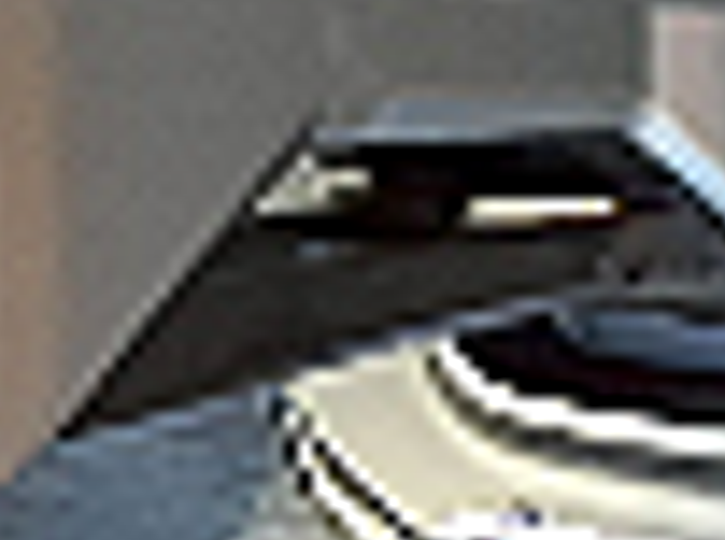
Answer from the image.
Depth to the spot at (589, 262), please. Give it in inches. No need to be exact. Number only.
12
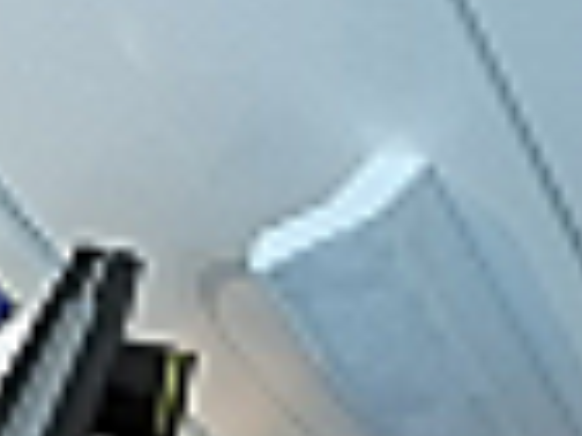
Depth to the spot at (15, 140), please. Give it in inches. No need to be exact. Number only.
12
